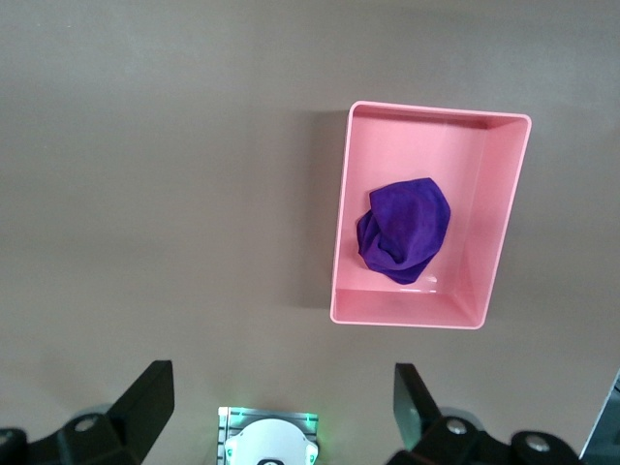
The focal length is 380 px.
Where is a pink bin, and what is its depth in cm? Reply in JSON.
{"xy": [470, 150], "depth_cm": 59.1}
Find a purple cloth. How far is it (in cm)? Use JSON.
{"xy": [401, 232], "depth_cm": 57.5}
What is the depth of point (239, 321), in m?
0.672
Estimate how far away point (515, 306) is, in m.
0.678
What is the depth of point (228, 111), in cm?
56.2
